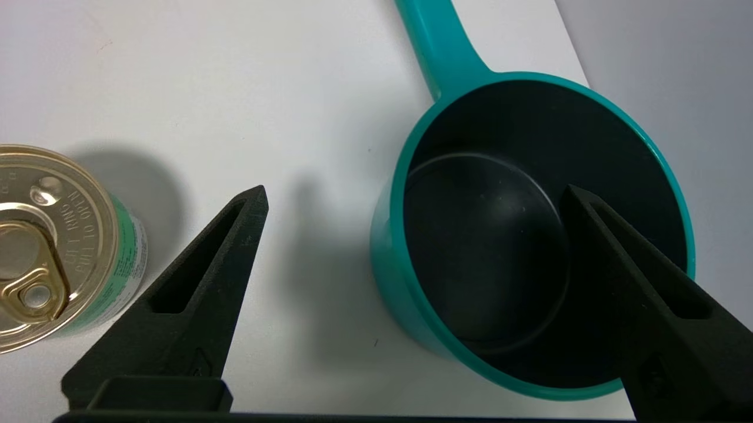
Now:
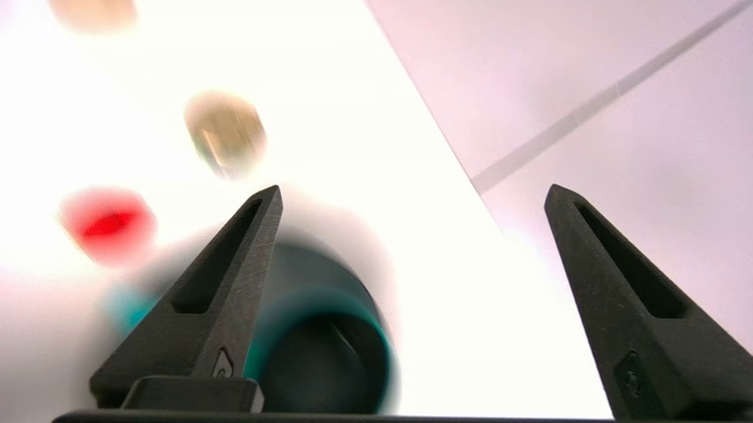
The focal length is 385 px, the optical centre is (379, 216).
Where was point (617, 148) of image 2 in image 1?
out of view
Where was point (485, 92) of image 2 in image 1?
out of view
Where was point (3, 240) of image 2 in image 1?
out of view
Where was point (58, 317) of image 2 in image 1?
out of view
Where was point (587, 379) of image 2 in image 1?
out of view
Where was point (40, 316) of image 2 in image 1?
out of view
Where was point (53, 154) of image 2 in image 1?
out of view
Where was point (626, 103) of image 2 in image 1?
out of view
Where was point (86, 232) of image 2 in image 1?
out of view
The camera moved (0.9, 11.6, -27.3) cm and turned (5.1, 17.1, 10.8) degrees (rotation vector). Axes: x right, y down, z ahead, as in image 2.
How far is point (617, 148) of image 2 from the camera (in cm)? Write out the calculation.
Match in image 1: out of view, so can't triangulate
Depth by eye ≈ 44.6 cm
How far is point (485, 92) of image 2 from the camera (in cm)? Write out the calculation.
Match in image 1: out of view, so can't triangulate
Depth by eye ≈ 49.4 cm
